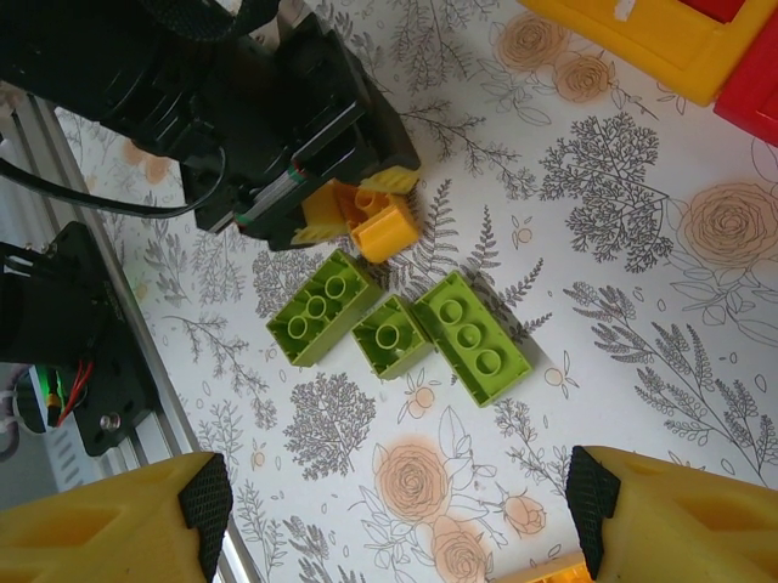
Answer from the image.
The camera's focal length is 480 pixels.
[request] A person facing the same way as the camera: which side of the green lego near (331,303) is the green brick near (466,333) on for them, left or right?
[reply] right
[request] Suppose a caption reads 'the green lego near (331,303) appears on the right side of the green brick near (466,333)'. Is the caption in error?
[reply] yes
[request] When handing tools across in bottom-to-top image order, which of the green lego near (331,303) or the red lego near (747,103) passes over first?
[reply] the green lego
